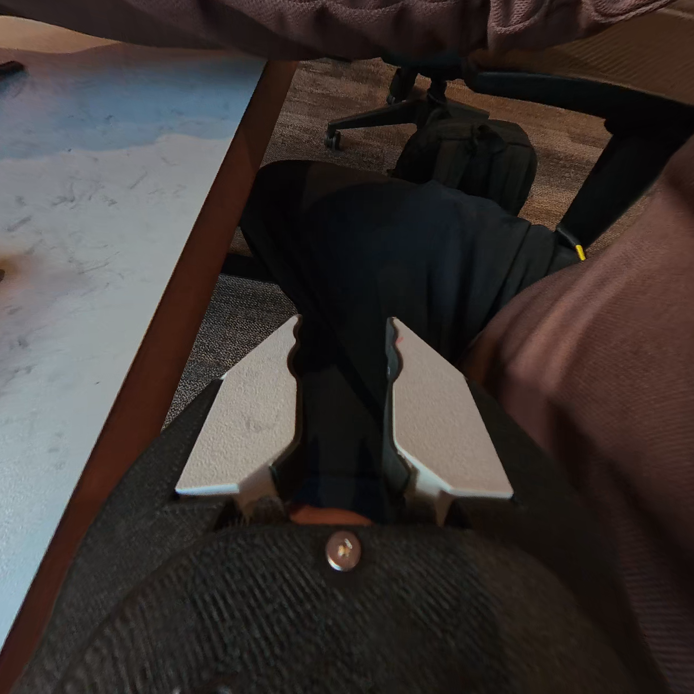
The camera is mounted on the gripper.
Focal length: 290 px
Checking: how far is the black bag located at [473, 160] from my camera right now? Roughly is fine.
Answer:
0.56 m
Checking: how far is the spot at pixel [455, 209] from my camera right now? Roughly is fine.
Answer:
0.25 m
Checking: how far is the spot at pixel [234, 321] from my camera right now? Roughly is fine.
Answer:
0.83 m
